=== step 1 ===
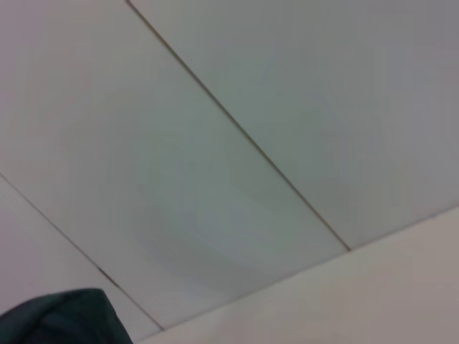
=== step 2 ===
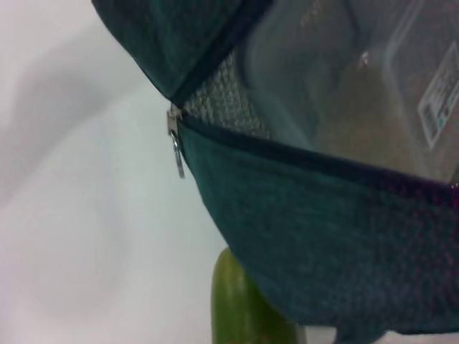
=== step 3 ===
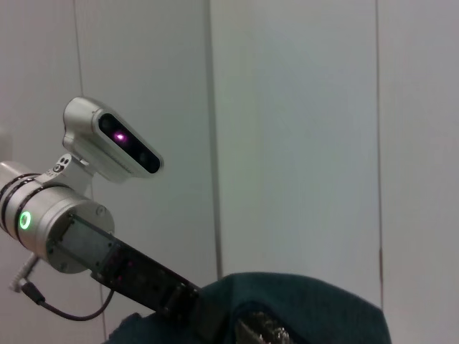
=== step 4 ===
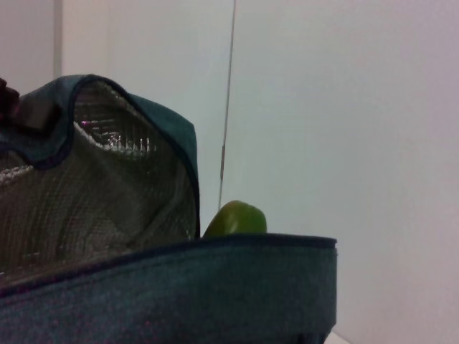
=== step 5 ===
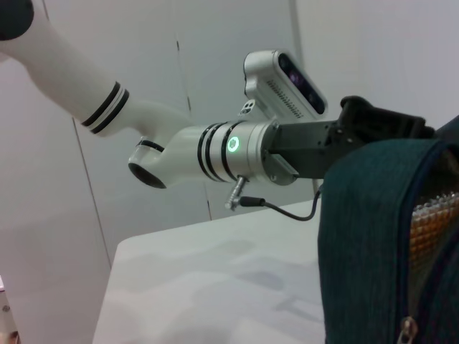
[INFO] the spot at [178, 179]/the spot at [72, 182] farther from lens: the spot at [72, 182]
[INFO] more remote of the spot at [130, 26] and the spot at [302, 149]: the spot at [130, 26]
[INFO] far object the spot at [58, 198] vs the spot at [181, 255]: the spot at [58, 198]
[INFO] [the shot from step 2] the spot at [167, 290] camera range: 27.5 centimetres
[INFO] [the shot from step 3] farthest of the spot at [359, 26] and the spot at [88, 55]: the spot at [88, 55]
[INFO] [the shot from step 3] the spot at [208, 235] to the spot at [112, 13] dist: 65.2 centimetres
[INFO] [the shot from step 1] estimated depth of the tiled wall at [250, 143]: 45.8 centimetres
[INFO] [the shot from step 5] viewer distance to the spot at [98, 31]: 138.8 centimetres
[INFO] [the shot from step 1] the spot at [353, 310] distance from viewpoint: 41.7 centimetres
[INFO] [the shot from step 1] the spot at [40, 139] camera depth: 56.4 centimetres
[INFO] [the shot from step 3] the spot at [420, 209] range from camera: 47.7 centimetres
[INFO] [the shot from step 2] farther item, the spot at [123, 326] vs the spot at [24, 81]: the spot at [24, 81]
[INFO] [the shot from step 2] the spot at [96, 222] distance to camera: 29.6 centimetres
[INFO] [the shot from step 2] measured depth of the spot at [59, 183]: 30.7 centimetres
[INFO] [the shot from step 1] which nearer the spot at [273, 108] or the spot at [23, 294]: the spot at [273, 108]
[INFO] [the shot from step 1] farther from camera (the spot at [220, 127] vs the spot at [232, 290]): the spot at [232, 290]
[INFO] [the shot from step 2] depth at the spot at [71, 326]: 28.0 centimetres
